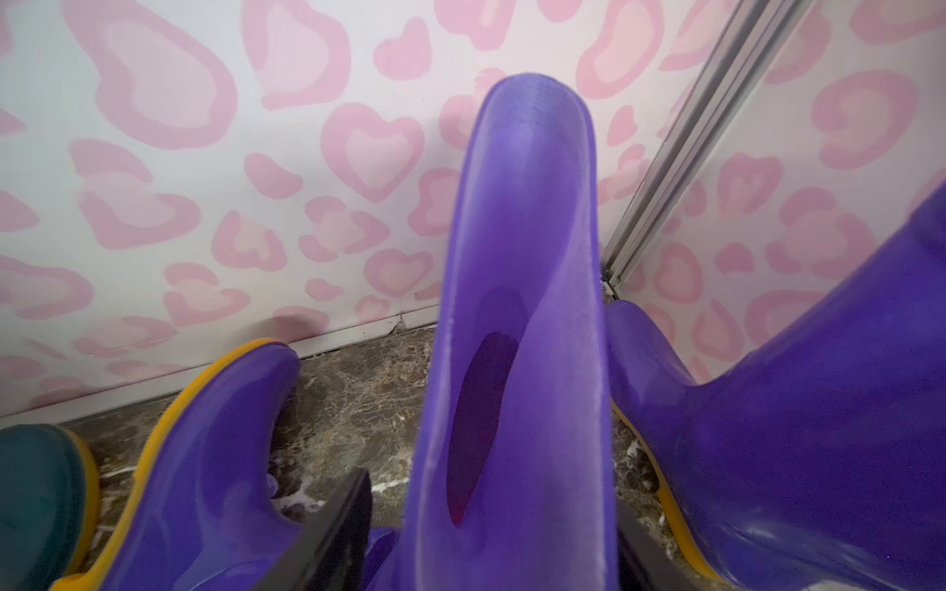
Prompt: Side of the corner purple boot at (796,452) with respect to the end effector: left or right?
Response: Right for the corner purple boot at (796,452).

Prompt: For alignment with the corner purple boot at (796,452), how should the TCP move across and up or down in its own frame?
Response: Move 0.175 meters right and 0.061 meters down.

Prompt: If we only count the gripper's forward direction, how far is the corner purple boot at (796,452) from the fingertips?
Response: That'd be 0.063 meters.

